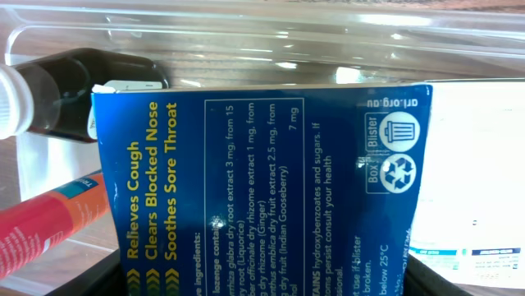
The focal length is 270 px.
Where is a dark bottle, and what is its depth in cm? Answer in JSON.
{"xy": [46, 85], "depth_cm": 11.7}
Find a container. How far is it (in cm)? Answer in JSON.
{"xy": [225, 43], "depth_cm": 18.2}
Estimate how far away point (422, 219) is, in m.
0.14
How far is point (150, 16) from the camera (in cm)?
18.7
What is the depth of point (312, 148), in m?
0.06
